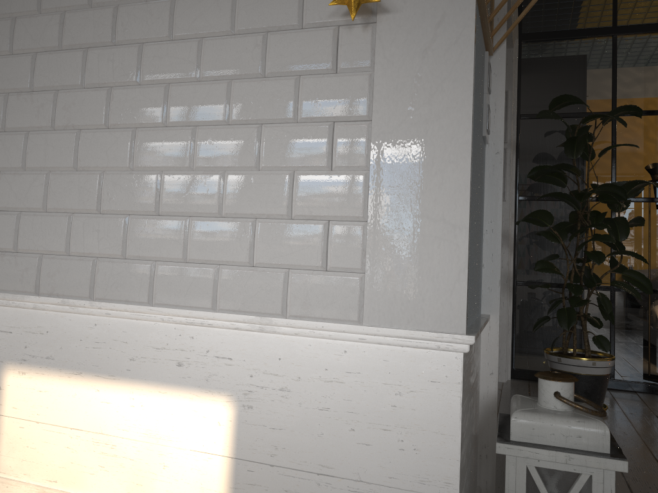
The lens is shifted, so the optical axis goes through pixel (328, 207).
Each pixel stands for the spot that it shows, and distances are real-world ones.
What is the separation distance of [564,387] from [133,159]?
4.18ft

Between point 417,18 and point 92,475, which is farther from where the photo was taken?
point 92,475

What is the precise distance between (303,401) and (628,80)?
11.2 ft

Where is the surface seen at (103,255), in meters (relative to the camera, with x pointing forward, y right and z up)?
(1.55, -0.62, -0.13)

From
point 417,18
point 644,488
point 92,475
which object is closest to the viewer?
point 417,18

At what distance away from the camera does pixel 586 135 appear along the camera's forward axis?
319 cm

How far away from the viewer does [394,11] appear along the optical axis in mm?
1348

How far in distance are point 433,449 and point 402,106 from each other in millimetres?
772

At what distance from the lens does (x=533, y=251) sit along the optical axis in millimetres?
3838

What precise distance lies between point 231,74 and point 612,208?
2.81 m

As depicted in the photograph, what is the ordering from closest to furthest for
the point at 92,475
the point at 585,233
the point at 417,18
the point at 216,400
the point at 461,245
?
the point at 461,245
the point at 417,18
the point at 216,400
the point at 92,475
the point at 585,233

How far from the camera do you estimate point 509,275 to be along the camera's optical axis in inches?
148

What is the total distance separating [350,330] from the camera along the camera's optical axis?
131 cm

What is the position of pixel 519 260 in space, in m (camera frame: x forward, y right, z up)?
(3.86, 1.29, -0.36)

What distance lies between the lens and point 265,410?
1.38 m

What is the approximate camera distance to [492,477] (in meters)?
1.72

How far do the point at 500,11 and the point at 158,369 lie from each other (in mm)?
1506

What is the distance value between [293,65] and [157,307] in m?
0.72

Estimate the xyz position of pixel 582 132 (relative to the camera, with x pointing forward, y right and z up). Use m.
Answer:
(3.33, 1.48, 0.44)

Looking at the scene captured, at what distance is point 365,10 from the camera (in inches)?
53.9

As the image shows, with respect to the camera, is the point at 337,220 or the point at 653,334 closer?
the point at 337,220

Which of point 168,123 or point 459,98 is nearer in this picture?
point 459,98

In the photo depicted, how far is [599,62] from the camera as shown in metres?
3.82
